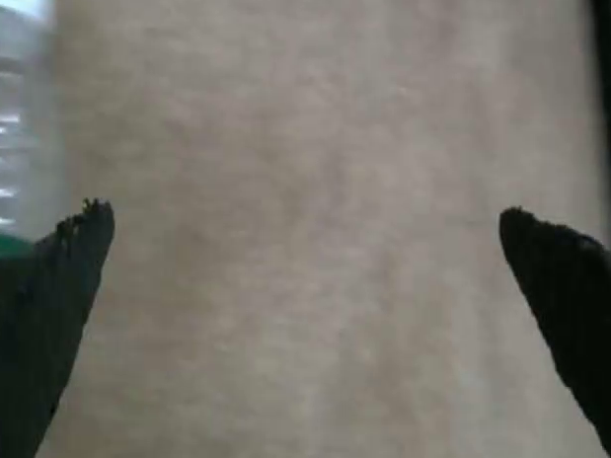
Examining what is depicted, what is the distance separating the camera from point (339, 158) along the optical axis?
36.1cm

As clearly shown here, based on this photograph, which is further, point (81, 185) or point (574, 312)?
point (81, 185)

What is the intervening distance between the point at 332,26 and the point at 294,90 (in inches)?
2.37

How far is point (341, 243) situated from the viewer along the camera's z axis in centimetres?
35.3

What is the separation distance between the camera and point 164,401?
259mm

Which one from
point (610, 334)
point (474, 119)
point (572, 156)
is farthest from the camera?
point (572, 156)

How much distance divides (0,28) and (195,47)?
11.1 centimetres

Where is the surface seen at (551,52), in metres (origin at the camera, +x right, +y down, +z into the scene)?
(0.298, -0.162, 0.605)

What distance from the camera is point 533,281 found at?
4.64 inches

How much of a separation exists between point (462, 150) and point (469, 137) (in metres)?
0.017

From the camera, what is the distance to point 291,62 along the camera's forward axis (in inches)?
13.46

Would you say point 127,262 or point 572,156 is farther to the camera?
point 572,156

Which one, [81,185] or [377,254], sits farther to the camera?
[377,254]

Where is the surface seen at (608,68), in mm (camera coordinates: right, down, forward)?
(437, -175, 724)

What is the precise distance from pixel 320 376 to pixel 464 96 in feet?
0.881

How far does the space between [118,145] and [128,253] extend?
0.147 feet

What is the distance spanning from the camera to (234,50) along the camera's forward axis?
1.025 feet

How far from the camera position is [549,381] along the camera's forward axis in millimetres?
516

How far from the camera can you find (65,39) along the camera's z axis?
24.4cm

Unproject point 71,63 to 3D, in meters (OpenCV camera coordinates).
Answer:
(-0.124, -0.066, 0.245)

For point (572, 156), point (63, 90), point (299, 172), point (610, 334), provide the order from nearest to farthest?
point (610, 334) < point (63, 90) < point (299, 172) < point (572, 156)

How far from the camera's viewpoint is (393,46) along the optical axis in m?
0.415

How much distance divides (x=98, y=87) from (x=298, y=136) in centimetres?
13.8
